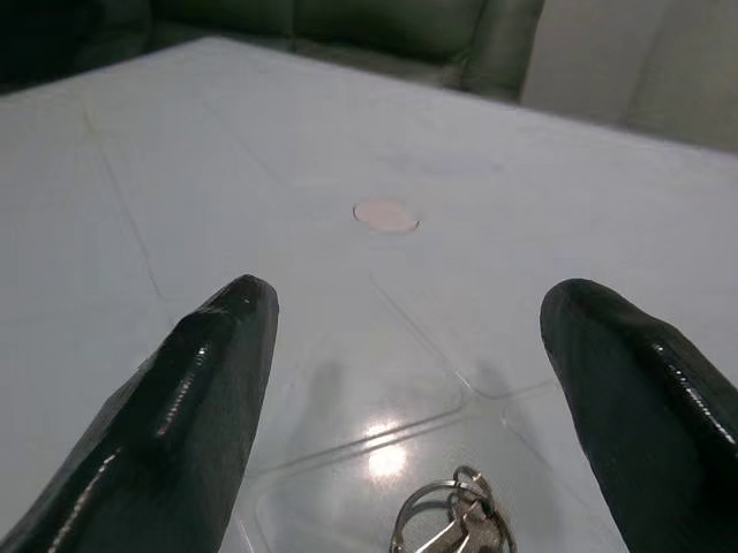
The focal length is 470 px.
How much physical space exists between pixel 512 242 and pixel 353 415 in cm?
18.9

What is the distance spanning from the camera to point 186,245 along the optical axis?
0.891 feet

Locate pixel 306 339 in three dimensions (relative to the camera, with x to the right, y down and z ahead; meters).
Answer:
(-0.029, 0.033, 0.223)

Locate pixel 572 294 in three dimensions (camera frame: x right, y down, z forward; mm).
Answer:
(40, 5, 92)

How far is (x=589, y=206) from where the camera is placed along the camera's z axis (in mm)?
398

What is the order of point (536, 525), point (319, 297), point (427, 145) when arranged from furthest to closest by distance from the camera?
point (427, 145) > point (319, 297) > point (536, 525)

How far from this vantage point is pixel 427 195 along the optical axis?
37.0 centimetres

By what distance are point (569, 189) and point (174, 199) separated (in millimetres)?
331

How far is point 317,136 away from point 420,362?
290 mm

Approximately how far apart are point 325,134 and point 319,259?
215 millimetres

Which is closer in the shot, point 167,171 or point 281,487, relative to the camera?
point 281,487

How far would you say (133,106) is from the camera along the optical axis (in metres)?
0.443

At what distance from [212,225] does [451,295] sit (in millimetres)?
153

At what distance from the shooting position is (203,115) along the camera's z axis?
1.472 ft

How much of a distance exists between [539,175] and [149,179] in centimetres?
33.5

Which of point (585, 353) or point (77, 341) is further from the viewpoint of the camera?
point (77, 341)

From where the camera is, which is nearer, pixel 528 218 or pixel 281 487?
pixel 281 487

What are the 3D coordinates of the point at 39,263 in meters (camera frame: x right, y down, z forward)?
(-0.169, -0.004, 0.243)

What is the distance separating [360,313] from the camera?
243 mm

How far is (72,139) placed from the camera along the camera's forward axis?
367 millimetres

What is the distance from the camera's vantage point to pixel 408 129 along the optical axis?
50.6cm

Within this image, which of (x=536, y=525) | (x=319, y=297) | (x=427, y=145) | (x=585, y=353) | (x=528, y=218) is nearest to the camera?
(x=585, y=353)

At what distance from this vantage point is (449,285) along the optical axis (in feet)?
0.898
